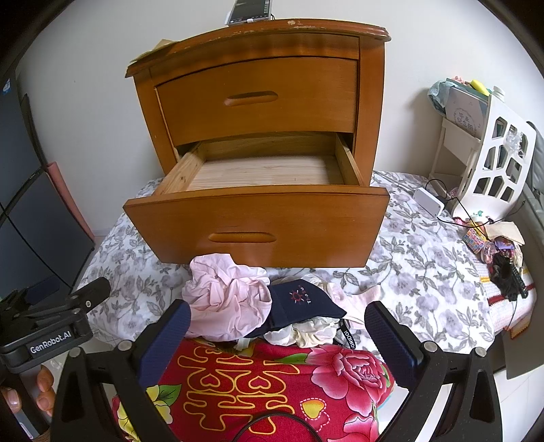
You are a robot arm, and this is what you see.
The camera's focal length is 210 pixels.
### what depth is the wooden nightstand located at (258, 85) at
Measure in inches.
11.6 inches

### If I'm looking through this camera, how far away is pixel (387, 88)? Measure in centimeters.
51.4 centimeters

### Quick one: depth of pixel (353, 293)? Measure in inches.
15.8 inches

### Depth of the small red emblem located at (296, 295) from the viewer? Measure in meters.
0.303 meters

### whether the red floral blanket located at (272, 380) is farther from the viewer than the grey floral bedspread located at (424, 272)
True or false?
false

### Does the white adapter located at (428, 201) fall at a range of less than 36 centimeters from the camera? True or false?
false

